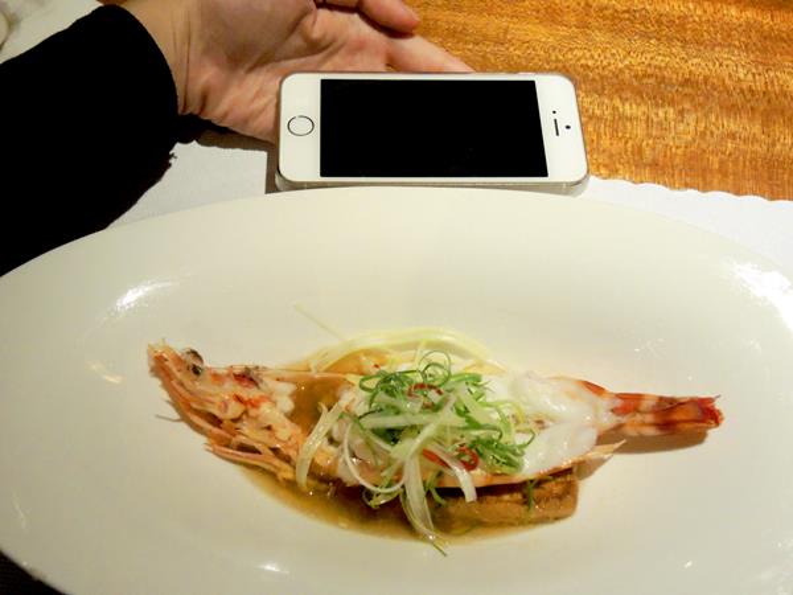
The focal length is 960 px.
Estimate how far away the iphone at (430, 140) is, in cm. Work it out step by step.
Edge pixels: (279, 132), (582, 132)
Physical span across the line of sight ≈ 12.5 cm
Apparent span = 582 - 279 = 303 px
Depth = focal length × physical span / apparent span = 960 × 12.5 / 303 = 39.6 cm
